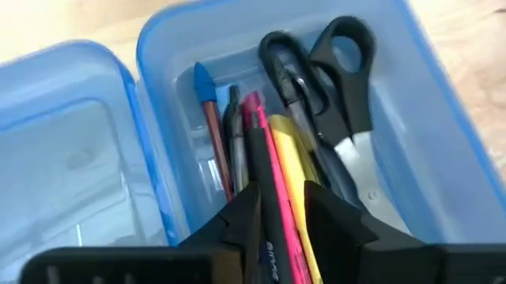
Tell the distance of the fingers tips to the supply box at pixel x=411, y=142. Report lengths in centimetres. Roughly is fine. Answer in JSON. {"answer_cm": 9}
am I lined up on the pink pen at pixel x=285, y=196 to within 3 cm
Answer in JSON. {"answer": true}
